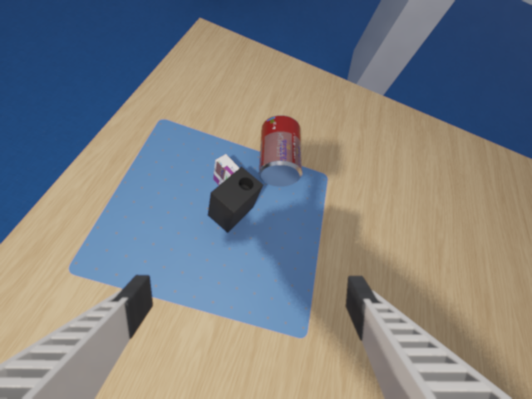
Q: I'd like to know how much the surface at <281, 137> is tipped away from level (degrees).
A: 14
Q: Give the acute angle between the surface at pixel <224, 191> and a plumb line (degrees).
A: 90
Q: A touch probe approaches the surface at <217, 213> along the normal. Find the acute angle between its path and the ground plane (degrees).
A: 0
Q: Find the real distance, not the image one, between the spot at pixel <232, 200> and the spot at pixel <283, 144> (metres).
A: 0.14
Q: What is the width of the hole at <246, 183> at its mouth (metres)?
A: 0.02
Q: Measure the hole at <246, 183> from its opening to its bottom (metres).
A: 0.02
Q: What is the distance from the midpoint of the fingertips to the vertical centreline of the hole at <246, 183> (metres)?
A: 0.19
